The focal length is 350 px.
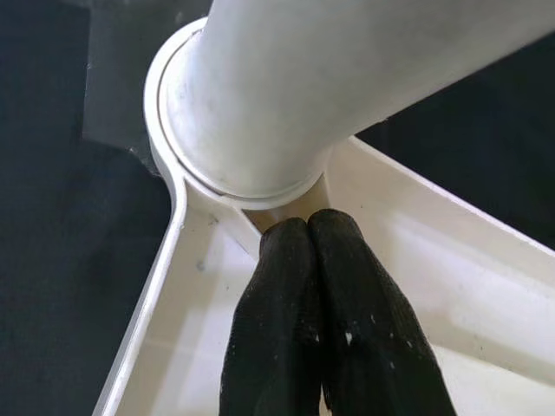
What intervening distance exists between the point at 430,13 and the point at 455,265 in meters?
0.162

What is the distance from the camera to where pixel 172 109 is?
3.56 inches

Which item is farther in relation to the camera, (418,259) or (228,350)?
(418,259)

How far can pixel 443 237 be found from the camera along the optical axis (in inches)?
7.59

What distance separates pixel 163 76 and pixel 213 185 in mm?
31

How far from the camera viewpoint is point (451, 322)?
0.620 ft

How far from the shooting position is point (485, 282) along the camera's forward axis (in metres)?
0.201

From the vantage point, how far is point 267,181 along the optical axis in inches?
3.58

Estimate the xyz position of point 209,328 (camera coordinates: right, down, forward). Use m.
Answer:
(-0.028, 0.050, 0.144)

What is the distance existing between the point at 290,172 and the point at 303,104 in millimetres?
25

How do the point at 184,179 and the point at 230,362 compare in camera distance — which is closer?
the point at 230,362

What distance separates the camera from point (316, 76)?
0.060 meters

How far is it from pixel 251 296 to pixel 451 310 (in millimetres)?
159

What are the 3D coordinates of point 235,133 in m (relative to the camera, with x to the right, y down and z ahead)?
(-0.009, -0.016, 0.079)

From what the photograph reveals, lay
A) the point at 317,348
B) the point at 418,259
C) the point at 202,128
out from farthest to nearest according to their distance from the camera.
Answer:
the point at 418,259
the point at 202,128
the point at 317,348

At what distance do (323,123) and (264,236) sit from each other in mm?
32

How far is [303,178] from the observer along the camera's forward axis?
9.3 cm

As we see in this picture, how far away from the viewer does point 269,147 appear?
77 mm

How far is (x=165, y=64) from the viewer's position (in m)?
0.092

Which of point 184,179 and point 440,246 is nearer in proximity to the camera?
point 184,179

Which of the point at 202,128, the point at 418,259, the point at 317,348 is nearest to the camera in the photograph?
the point at 317,348

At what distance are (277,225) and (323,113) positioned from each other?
2.7 centimetres

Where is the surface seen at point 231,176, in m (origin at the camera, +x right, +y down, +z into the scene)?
(-0.012, -0.007, 0.092)
